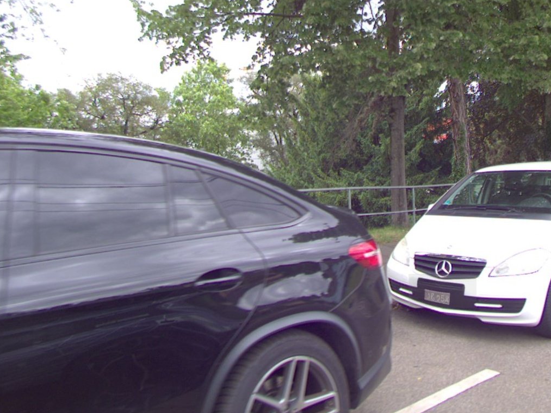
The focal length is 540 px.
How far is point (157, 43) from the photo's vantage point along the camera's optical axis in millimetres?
12040

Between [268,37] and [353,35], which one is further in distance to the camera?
[268,37]

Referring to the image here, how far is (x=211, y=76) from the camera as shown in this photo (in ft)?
153

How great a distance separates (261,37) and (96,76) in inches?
1491

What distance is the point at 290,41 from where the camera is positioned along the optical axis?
886 centimetres

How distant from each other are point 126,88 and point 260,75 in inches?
1241

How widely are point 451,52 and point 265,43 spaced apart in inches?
160

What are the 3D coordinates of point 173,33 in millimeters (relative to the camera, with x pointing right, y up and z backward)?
(-2213, 3595, -11463)

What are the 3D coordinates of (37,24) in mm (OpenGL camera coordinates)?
(-4226, 3129, -9485)

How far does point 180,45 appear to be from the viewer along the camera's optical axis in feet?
34.3

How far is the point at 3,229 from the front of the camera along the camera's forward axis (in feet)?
10.7

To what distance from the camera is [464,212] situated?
224 inches

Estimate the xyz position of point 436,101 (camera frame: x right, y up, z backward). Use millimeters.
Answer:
(8343, 5239, -27343)

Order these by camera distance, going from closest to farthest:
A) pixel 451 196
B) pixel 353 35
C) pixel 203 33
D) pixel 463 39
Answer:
pixel 451 196 < pixel 353 35 < pixel 463 39 < pixel 203 33

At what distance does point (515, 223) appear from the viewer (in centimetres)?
515

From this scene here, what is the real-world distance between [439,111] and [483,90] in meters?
5.90

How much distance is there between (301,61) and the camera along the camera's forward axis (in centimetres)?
776

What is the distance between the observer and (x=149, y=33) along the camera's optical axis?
11280 millimetres

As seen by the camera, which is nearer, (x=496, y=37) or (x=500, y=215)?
(x=500, y=215)

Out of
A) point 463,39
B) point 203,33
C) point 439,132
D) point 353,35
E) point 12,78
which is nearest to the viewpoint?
point 353,35

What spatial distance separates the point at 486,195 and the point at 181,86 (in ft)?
137

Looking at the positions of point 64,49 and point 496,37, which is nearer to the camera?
point 496,37

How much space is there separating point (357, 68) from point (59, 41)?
534cm
